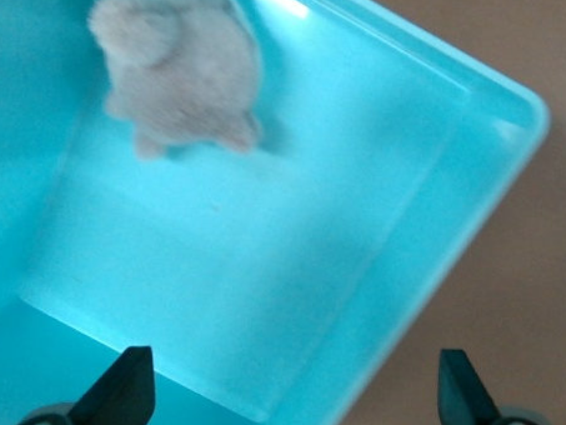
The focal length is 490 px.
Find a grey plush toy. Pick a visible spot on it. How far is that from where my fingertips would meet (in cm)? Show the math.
Where the fingertips would meet: at (295, 376), depth ≈ 16.4 cm
Grey plush toy: at (174, 34), depth ≈ 24.9 cm
Forward = object depth - fingertip depth = 24.9 - 16.4 = 8.5 cm
Right of the fingertips ≈ -6.8 cm
Down from the fingertips ≈ -14.4 cm
Distance = √(forward² + right² + down²) = √(8.5² + (-6.8)² + (-14.4)²) = 18.1 cm
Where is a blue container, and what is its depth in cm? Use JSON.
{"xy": [274, 269], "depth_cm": 34.4}
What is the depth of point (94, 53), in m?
0.304
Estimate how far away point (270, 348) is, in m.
0.364
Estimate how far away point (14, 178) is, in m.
0.296
